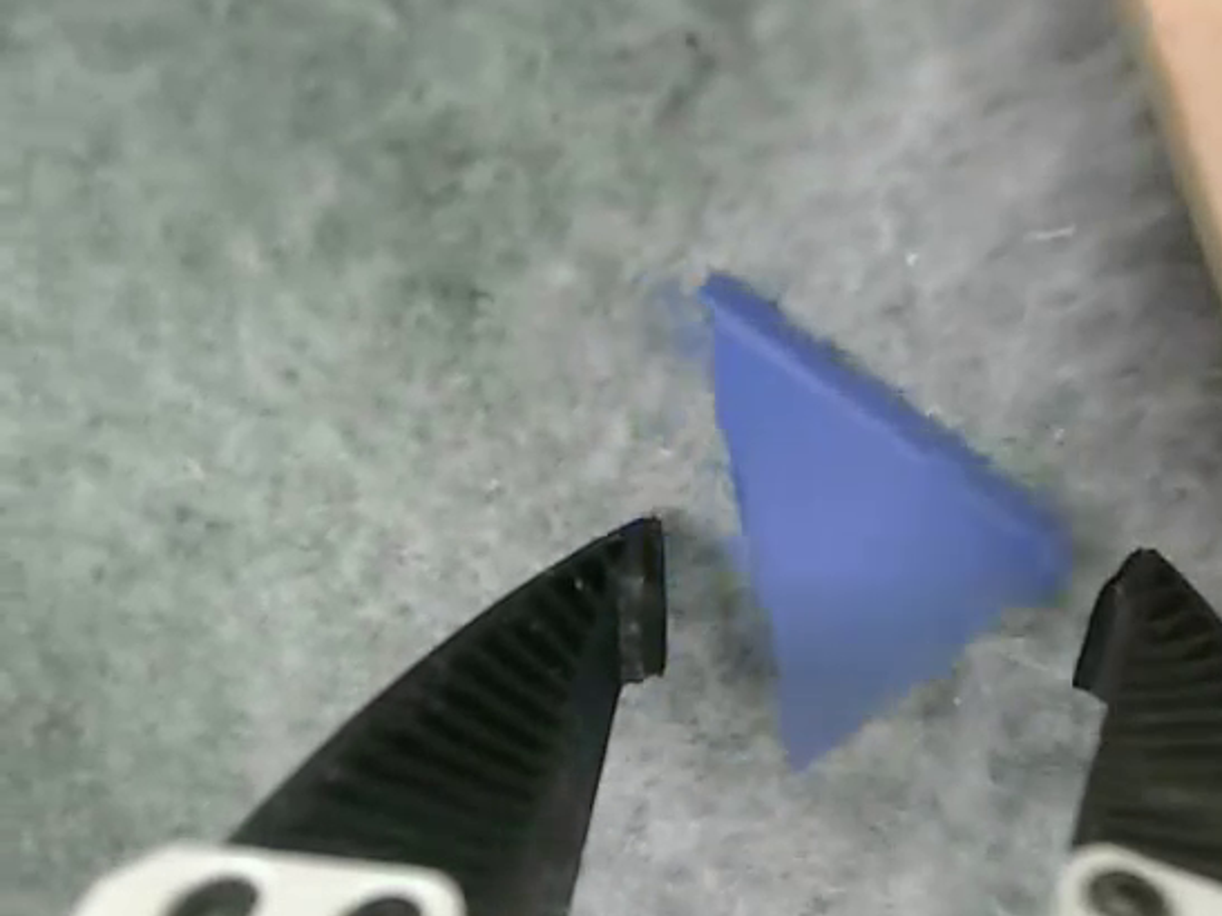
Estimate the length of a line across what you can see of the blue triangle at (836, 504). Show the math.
Actual size ≈ 3.1 cm
Opposite edges: (741, 524), (995, 472)
Size in the image = sqrt((995 - 741)^2 + (524 - 472)^2) = 259 px
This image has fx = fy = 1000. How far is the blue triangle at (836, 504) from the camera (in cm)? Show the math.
Depth = focal length * actual size / size in the image = 1000 * 3.1 / 259 = 12.0 cm
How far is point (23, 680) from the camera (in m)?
0.140
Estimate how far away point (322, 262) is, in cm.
10.9
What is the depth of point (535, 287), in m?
0.110
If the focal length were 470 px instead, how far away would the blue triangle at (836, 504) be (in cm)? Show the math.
Depth = focal length * actual size / size in the image = 470 * 3.1 / 259 = 5.6 cm
